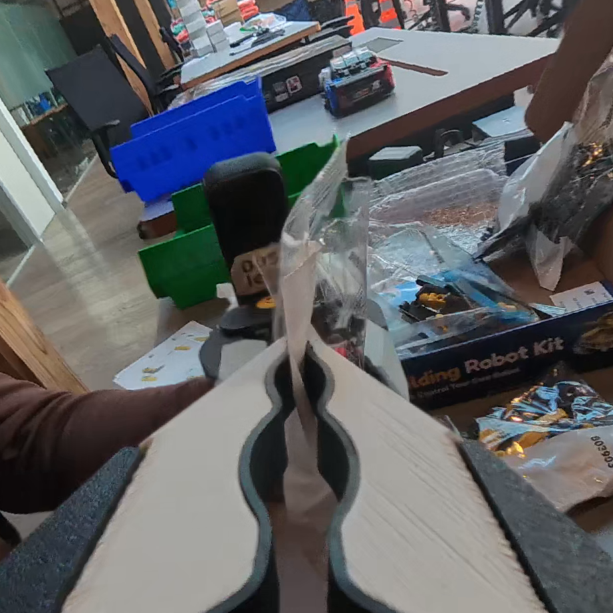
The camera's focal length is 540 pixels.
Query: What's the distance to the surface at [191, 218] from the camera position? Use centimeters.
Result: 91.9cm
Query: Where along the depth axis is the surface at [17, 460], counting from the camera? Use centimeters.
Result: 44.2cm
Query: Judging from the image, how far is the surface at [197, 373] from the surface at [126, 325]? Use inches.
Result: 86.3in
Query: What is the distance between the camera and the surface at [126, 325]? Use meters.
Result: 2.664m
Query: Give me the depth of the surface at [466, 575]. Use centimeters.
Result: 6.8cm
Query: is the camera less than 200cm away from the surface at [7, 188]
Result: No
